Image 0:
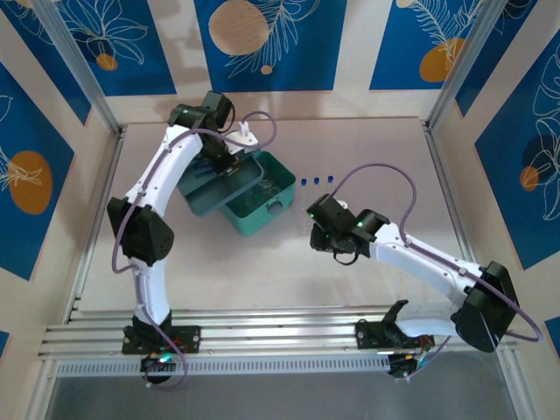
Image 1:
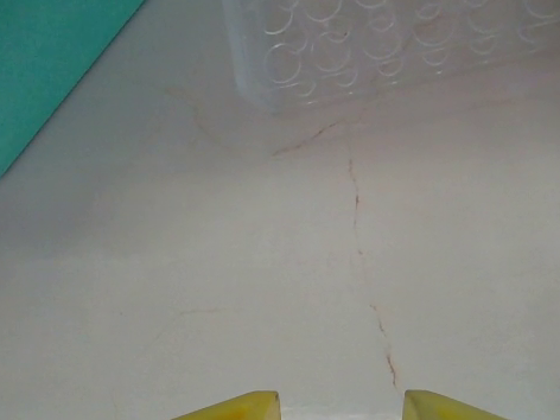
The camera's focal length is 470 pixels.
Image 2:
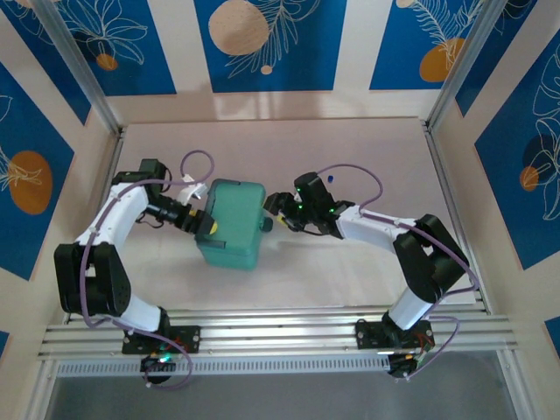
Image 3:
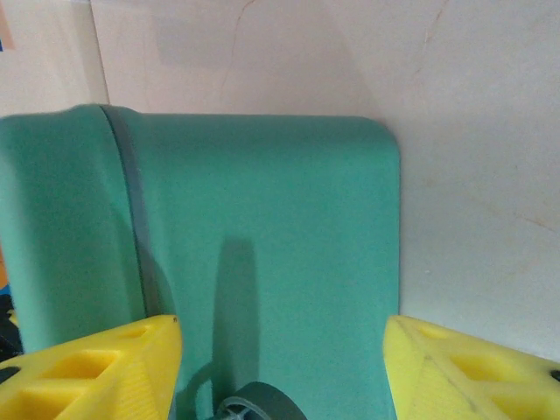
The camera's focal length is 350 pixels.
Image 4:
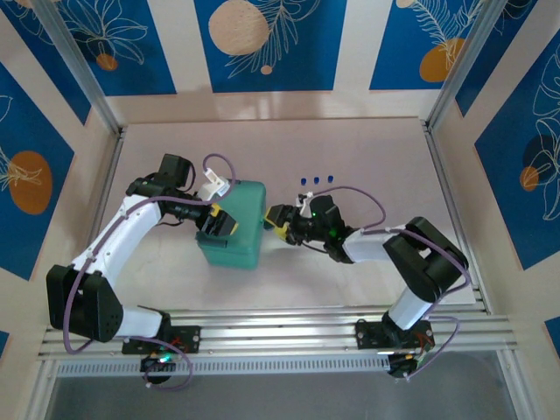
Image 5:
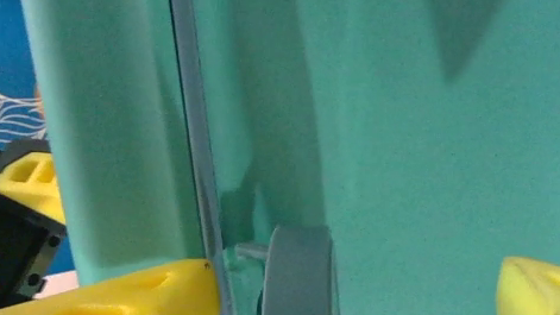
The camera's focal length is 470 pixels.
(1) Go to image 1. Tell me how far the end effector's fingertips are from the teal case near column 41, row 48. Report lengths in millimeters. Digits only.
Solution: 203
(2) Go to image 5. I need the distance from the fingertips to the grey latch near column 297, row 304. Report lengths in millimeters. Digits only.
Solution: 24
